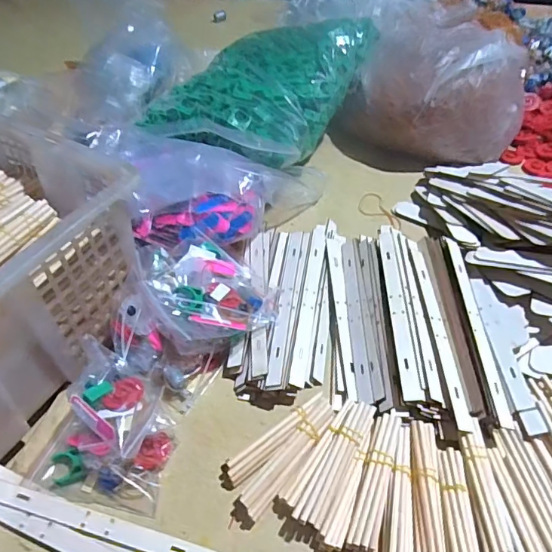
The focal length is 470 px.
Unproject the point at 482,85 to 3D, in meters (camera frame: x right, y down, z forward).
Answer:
(0.257, -0.238, 0.589)

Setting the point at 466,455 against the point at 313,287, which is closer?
the point at 466,455

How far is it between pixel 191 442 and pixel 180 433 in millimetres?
14

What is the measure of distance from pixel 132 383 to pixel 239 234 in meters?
0.194

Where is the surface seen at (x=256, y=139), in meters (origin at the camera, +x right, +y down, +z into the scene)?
(-0.023, -0.157, 0.540)

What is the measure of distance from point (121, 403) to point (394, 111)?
481mm

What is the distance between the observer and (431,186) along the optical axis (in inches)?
23.63

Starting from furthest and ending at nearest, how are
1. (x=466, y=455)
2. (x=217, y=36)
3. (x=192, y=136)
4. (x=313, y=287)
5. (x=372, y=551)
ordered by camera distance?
(x=217, y=36) > (x=192, y=136) > (x=313, y=287) > (x=466, y=455) > (x=372, y=551)

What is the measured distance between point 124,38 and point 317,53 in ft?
0.930

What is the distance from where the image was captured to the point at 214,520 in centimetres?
36.6

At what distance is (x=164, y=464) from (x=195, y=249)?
0.204 metres

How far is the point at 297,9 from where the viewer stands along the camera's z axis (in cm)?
92.8

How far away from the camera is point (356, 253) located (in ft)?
1.723

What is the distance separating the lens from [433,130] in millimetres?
618

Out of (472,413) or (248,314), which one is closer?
(472,413)

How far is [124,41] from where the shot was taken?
682 millimetres

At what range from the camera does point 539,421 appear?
1.262 ft

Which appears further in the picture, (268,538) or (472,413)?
(472,413)

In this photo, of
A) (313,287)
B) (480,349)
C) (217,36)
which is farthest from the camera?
(217,36)

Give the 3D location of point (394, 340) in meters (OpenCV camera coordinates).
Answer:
(0.109, 0.059, 0.435)

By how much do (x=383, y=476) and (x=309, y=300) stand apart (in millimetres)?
180

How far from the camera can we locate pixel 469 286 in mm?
469

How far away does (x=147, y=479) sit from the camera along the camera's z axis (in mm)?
385
